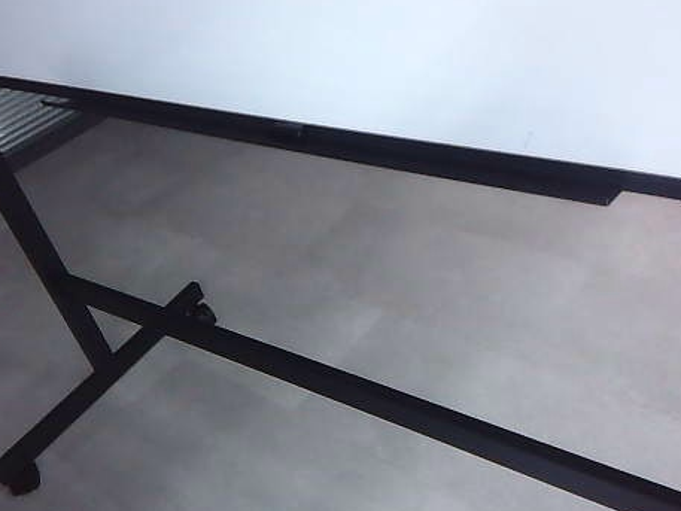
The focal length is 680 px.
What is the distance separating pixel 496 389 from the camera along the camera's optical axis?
1.228 meters

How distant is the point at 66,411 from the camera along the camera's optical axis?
1320 millimetres

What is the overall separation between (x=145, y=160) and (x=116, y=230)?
1.448 ft

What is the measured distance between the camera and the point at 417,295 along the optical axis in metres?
1.491

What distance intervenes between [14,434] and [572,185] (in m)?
1.289

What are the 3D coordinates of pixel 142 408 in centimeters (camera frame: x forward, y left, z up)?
(135.6, 40.4, -31.3)

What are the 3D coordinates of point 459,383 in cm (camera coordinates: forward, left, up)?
(125.8, -22.2, -23.9)

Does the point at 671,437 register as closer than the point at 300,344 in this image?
Yes

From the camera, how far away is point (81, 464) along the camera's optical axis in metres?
1.267

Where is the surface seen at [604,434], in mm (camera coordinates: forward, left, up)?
(1105, -427, -291)

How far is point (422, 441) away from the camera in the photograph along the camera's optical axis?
116.0cm

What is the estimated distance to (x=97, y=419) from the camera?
1.355 metres

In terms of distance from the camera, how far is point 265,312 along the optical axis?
1.557 m

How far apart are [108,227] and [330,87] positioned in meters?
1.639

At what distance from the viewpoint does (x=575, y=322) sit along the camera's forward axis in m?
1.327

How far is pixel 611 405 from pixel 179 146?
67.95 inches

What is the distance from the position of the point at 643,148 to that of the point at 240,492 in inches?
36.43

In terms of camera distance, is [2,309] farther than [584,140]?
Yes

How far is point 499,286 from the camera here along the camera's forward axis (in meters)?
1.456

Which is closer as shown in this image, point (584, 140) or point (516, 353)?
point (584, 140)

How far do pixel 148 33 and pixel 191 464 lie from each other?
84.1cm

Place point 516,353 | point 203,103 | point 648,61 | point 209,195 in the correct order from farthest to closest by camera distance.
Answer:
point 209,195 → point 516,353 → point 203,103 → point 648,61

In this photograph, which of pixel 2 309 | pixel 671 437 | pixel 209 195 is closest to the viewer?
pixel 671 437
